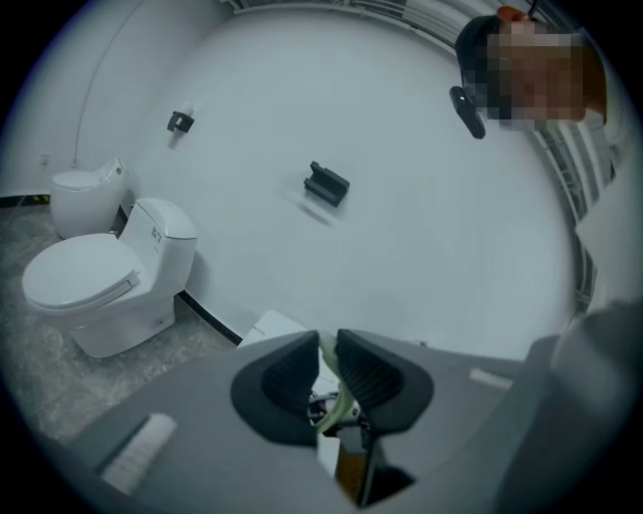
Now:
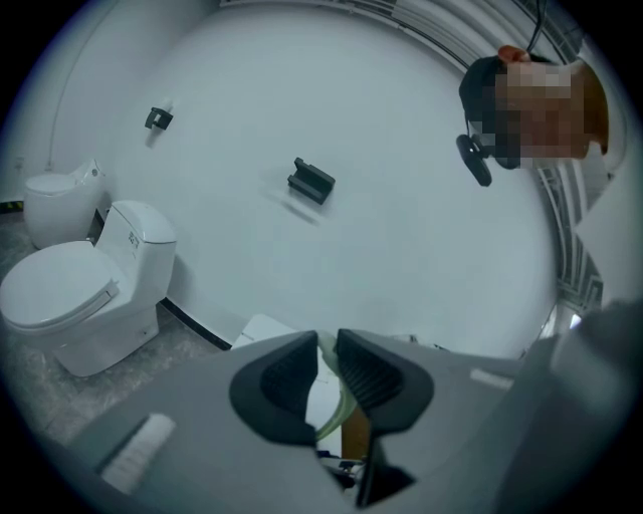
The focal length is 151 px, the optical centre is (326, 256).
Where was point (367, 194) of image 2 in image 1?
[381, 197]
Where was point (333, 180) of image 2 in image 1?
[347, 183]
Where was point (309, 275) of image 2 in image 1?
[322, 275]
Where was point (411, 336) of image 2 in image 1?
[421, 342]
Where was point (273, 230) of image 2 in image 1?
[289, 230]
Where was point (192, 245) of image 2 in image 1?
[211, 242]
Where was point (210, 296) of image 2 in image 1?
[226, 291]
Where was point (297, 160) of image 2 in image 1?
[313, 163]
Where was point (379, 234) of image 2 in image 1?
[392, 237]
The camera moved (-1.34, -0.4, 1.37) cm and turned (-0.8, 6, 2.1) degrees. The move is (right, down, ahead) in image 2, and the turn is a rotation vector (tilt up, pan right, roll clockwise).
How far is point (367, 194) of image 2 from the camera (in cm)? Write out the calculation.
Match in image 1: (381, 197)
Lens distortion: small
With the camera's turn undone = (381, 197) rotated by (0.8, -6, -2.1) degrees = (362, 195)
Shift in x = 362 - 367 = -5 px, too small to triangulate
Depth by eye ≈ 61.5 cm
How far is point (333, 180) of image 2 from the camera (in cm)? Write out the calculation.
Match in image 1: (347, 183)
Lens distortion: small
With the camera's turn undone = (347, 183) rotated by (0.8, -6, -2.1) degrees = (328, 181)
Shift in x = 328 - 333 = -5 px, too small to triangulate
Depth by eye ≈ 52.2 cm
